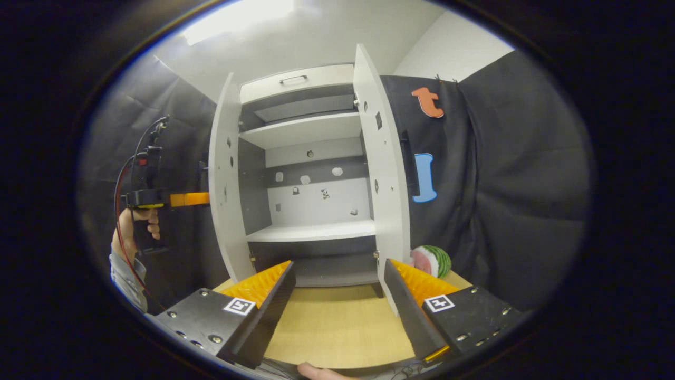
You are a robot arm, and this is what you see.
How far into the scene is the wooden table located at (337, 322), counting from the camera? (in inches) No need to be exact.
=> I'd say 16 inches.
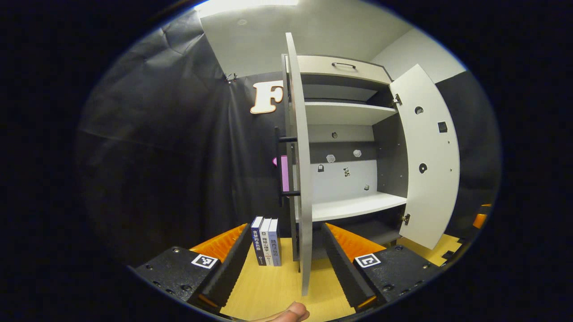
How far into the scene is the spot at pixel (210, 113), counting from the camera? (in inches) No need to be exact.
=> I'd say 29 inches.
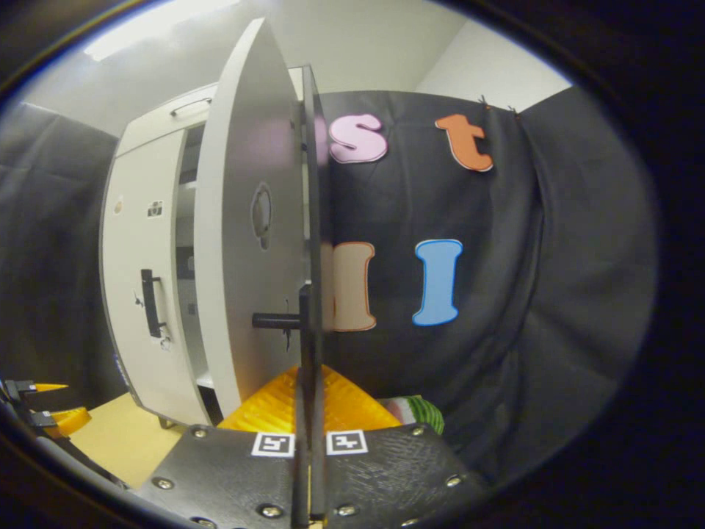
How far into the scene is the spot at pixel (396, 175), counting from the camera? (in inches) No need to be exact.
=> I'd say 27 inches.
